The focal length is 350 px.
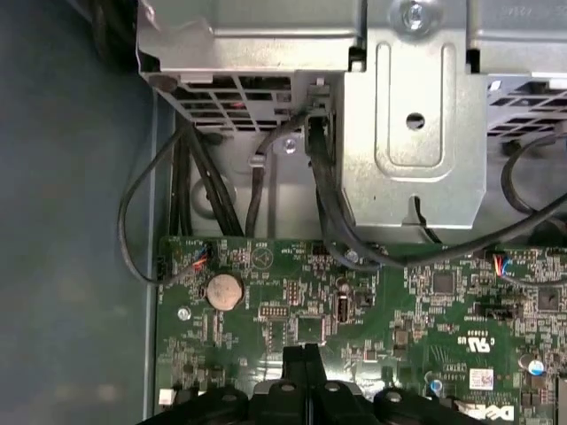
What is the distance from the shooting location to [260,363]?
0.199m

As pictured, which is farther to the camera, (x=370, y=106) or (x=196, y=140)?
(x=196, y=140)

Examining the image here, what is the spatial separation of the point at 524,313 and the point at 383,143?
0.149 m

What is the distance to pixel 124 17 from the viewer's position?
0.126 meters

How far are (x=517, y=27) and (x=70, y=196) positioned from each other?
16.7 centimetres

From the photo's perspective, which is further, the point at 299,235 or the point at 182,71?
the point at 299,235

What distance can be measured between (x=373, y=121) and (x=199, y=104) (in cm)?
8.4

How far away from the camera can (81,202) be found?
0.134 metres

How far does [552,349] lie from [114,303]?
0.232 m

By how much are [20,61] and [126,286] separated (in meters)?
0.105

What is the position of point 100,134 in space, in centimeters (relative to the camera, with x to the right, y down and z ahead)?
(-7.5, -3.4, 14.5)

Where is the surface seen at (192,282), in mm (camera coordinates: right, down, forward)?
(-51, 38, 202)

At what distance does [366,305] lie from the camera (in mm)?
197

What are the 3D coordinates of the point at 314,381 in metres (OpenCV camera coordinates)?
(0.011, 0.056, 0.120)

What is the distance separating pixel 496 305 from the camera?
0.194 m

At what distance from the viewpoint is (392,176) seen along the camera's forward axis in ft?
0.386

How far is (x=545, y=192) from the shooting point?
0.684ft

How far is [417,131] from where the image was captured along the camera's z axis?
0.117m

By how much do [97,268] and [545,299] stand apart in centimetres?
22.9

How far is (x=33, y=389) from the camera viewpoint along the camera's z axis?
0.364 ft

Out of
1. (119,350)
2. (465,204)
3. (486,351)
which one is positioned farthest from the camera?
(486,351)

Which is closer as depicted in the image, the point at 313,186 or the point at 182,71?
the point at 182,71

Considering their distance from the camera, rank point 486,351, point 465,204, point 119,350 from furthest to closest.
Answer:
1. point 486,351
2. point 119,350
3. point 465,204
